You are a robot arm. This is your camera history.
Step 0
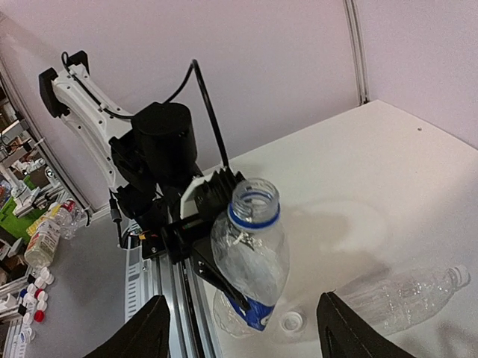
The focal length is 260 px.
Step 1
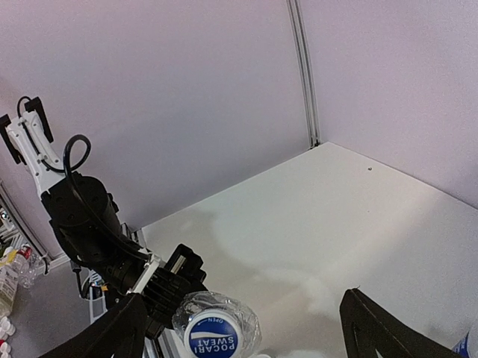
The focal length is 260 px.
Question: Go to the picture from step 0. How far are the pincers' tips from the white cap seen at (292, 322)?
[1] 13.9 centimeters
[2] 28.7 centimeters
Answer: 2

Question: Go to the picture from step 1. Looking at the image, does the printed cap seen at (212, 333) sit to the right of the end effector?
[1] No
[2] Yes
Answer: 1

